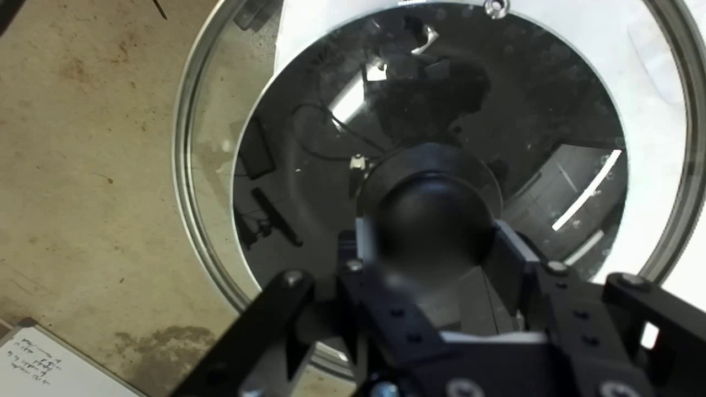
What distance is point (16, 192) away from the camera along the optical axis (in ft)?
3.871

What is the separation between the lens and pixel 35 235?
48.10 inches

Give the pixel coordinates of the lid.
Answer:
[212,182]

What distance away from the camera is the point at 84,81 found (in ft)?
3.525

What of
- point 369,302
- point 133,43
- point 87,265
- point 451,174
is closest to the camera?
point 369,302

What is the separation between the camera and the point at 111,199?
117.9cm

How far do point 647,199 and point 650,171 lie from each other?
2.6 centimetres

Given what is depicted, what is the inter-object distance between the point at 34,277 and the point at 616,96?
1.565 metres

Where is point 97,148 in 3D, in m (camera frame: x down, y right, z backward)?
(-0.144, -0.717, -1.131)

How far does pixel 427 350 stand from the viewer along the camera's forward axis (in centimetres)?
8.4

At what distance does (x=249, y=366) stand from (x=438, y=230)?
0.323 ft

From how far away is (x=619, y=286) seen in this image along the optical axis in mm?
116

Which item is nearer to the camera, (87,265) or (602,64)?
(602,64)

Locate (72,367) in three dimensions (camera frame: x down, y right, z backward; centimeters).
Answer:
(53.6, -89.6, -129.0)

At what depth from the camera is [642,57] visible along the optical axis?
31.9cm

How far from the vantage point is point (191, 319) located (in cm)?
130.9

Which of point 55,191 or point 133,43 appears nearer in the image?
point 133,43

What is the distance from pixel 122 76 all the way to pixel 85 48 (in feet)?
0.354
